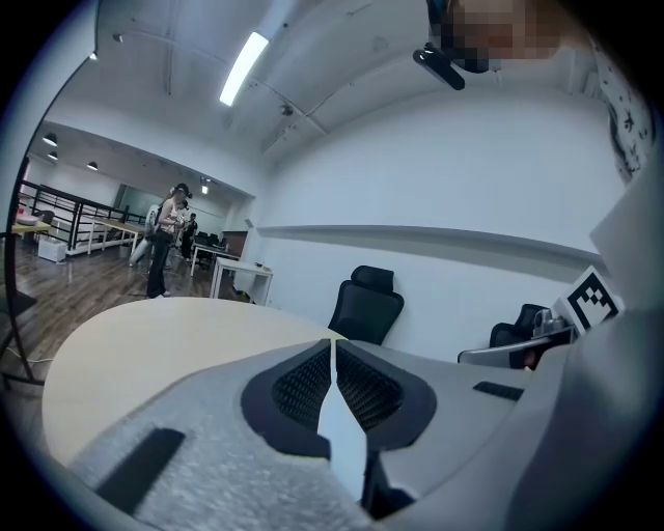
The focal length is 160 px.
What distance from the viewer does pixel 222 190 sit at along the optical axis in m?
3.99

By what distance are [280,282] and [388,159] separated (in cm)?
198.1

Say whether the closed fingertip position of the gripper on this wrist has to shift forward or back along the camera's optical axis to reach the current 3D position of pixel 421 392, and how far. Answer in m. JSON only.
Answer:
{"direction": "back", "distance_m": 0.063}

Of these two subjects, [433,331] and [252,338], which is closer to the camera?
[252,338]

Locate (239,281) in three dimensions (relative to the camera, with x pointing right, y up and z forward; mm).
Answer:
(-2058, -444, 3206)

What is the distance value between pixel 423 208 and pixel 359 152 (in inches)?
40.47

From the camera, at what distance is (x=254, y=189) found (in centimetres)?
301.4

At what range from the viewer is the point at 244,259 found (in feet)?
10.14

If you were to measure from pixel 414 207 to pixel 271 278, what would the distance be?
2.17 metres

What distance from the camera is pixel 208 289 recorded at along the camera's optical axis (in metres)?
2.61

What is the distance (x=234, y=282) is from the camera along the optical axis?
334.0 cm

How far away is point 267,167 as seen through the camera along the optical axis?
3.11 m

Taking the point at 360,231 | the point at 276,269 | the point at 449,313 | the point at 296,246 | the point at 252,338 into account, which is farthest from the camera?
the point at 276,269

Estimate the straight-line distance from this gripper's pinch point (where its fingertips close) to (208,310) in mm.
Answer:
723

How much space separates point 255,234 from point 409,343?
127.80 inches

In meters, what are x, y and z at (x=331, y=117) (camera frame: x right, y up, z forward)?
(0.000, 2.046, 1.769)

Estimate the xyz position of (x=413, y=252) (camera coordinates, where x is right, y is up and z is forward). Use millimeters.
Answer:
(585, 66, 1050)

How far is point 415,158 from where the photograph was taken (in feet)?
3.39

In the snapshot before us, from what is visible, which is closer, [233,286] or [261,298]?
[261,298]

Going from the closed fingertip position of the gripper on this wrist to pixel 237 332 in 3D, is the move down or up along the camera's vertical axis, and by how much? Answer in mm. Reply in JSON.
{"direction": "down", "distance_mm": 207}

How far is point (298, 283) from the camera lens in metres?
1.89

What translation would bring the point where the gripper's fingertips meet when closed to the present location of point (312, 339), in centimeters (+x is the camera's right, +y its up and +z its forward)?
(-9.0, -28.9, 53.5)

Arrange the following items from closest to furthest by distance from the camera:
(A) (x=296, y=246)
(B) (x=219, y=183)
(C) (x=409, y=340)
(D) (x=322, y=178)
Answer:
(C) (x=409, y=340), (D) (x=322, y=178), (A) (x=296, y=246), (B) (x=219, y=183)

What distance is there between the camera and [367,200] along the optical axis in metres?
1.27

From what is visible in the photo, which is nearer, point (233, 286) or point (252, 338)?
point (252, 338)

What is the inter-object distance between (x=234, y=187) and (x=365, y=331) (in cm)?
342.2

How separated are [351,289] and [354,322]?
0.25 m
